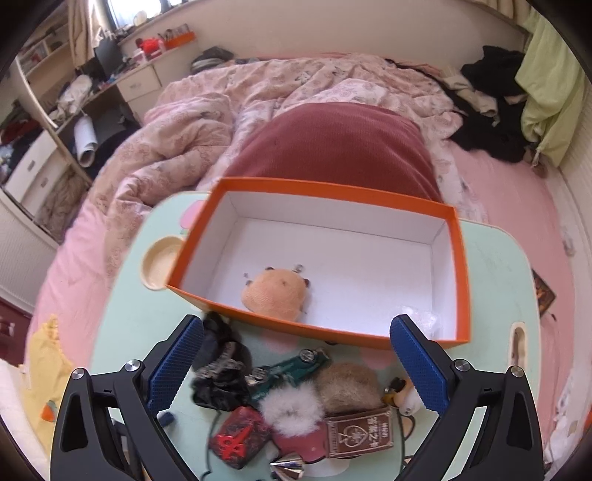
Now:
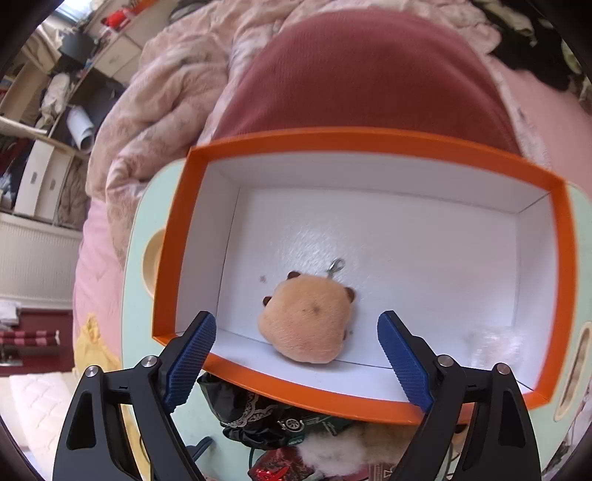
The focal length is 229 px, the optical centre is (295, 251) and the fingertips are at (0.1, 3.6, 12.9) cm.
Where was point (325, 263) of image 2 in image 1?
[290, 266]
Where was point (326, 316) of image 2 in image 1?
[290, 287]
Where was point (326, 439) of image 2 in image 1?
[286, 391]
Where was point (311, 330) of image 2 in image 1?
[279, 293]
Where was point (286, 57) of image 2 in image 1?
[285, 134]
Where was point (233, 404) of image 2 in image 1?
[212, 351]
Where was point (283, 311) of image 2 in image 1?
[261, 282]
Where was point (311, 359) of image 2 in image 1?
[278, 315]
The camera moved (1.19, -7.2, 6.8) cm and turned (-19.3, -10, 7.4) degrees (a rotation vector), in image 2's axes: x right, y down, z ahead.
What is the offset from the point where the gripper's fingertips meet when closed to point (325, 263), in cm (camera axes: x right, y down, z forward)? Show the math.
Match in image 1: (290, 266)
Lens distortion: small
Corrected for the turn = (290, 266) rotated by (19.3, 10, -7.4) degrees = (328, 185)
Disparity in y = 185 - 263 = -78 px
Pixels from centre = 185 - 251 = -66 px
Depth = (focal length * move down - pixels from centre * move ahead) / disparity = (229 * (-7.2) - (-66) * 6.8) / (-78) = (-1648.8 - (-448.8)) / (-78) = -1200 / (-78) = 15.4 cm
Right of the camera = (x - centre x) * depth / focal length = (325 - 295) * 15.4 / 229 = 2.0 cm
Down from the camera = (y - centre y) * depth / focal length = (263 - 251) * 15.4 / 229 = 0.8 cm
Offset = (right, down, depth) - fingertips = (2.0, 0.8, 15.4) - (0.1, 3.6, 12.9) = (1.9, -2.8, 2.5) cm
Between the fingers? no
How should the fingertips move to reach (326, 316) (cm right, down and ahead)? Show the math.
Match in image 1: (290, 287)
Lens distortion: small
Corrected for the turn = (290, 287) rotated by (19.3, 10, -7.4) degrees = (330, 207)
Disparity in y = 207 - 316 = -109 px
Pixels from centre = 207 - 251 = -44 px
Depth = (focal length * move down - pixels from centre * move ahead) / disparity = (229 * (-7.2) - (-44) * 6.8) / (-109) = (-1648.8 - (-299.2)) / (-109) = -1349.6 / (-109) = 12.4 cm
Right of the camera = (x - centre x) * depth / focal length = (326 - 295) * 12.4 / 229 = 1.7 cm
Down from the camera = (y - centre y) * depth / focal length = (316 - 251) * 12.4 / 229 = 3.5 cm
Offset = (right, down, depth) - fingertips = (1.7, 3.5, 12.4) - (0.1, 3.6, 12.9) = (1.6, -0.1, -0.5) cm
Between the fingers? yes
